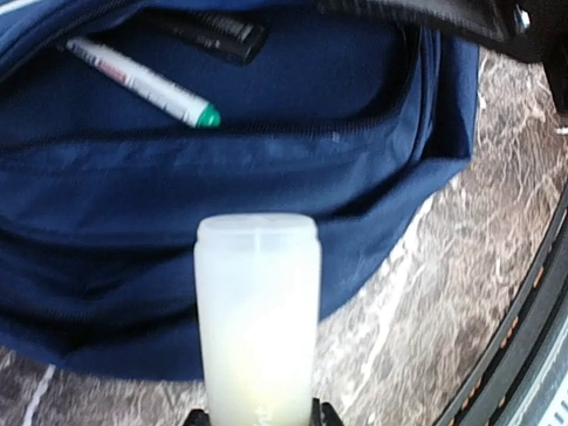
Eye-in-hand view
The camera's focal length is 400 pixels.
Q1. How far off is the translucent white tube located at x=258, y=325 from whoever took this picture in metres? Reply in plain English.
A1. The camera is separated from the translucent white tube located at x=258, y=325 by 0.070 meters.

Q2. How far off is the black marker located at x=210, y=32 from whoever took this picture in metres? Reply in plain English.
A2. The camera is separated from the black marker located at x=210, y=32 by 0.170 meters.

Q3. How far off is the green cap located at x=209, y=116 from whoever took this picture in metres? Reply in plain English.
A3. The camera is separated from the green cap located at x=209, y=116 by 0.167 meters.

Q4. How far off is the spot at pixel x=192, y=94 from whoever took this picture in metres? Reply in plain English.
A4. The camera is separated from the spot at pixel x=192, y=94 by 0.170 meters.

